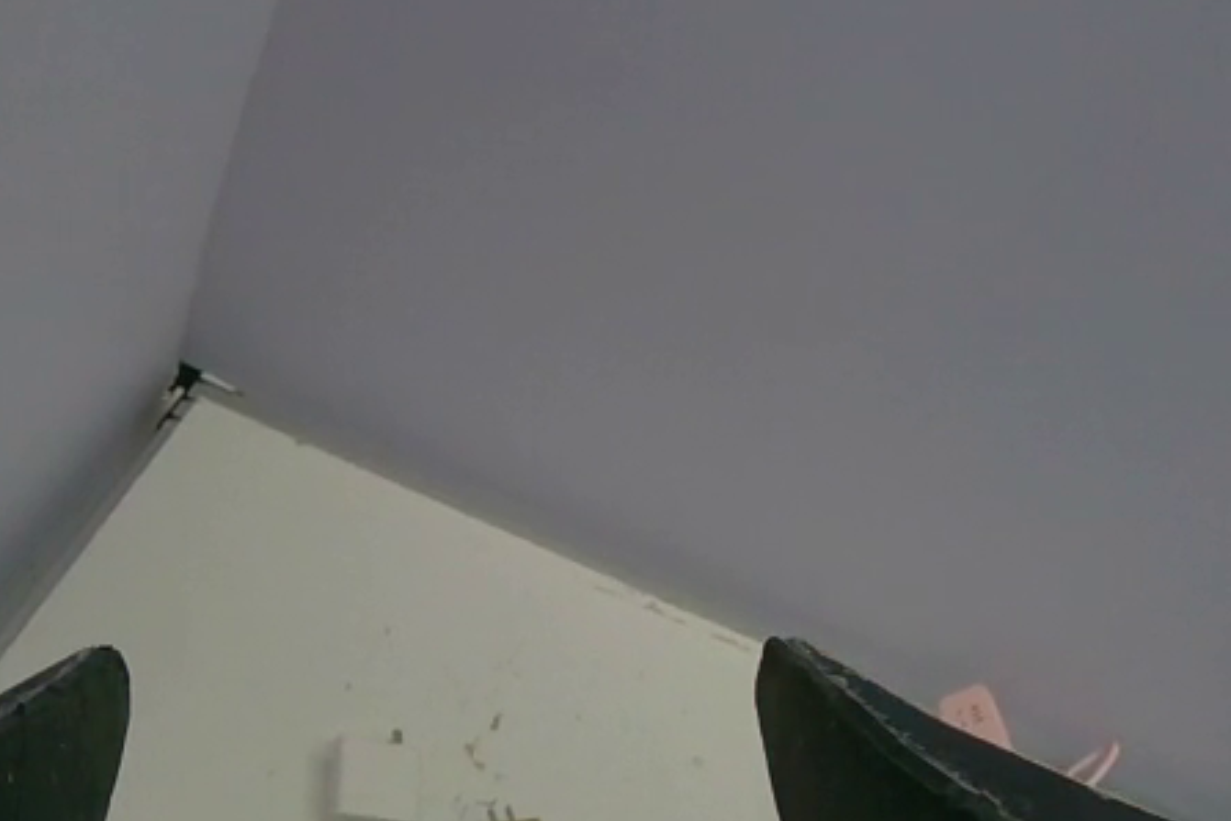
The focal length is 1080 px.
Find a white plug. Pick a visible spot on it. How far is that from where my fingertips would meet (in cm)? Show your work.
Where the fingertips would meet: at (445, 660), depth ≈ 14.8 cm
White plug: at (373, 775), depth ≈ 65.8 cm
Forward = object depth - fingertip depth = 65.8 - 14.8 = 51.0 cm
Right of the fingertips ≈ -7.3 cm
Down from the fingertips ≈ 15.5 cm
Total distance = √(forward² + right² + down²) = √(51.0² + (-7.3)² + 15.5²) = 53.8 cm
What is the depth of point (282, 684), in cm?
71.2
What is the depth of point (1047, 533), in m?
0.871
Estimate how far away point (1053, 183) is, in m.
0.711
